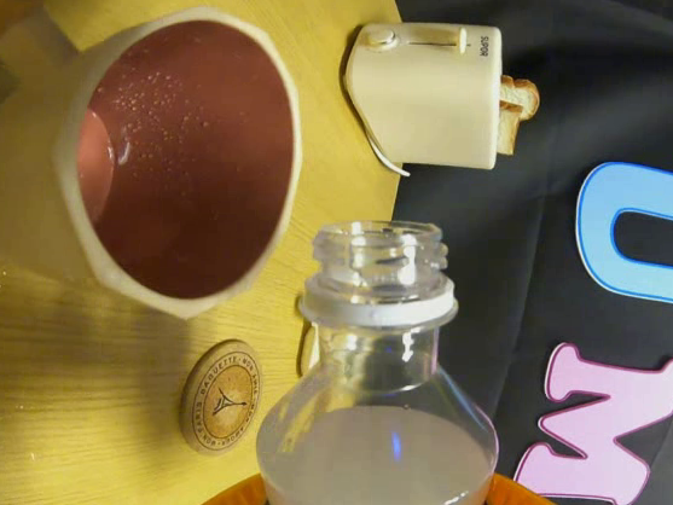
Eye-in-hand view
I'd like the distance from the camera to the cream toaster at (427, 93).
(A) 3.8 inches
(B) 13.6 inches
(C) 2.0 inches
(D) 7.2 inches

B

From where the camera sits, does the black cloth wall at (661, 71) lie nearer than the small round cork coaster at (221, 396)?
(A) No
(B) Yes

A

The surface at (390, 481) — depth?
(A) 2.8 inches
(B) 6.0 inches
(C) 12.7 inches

A

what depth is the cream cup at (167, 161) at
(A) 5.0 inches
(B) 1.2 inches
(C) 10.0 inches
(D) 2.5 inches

A

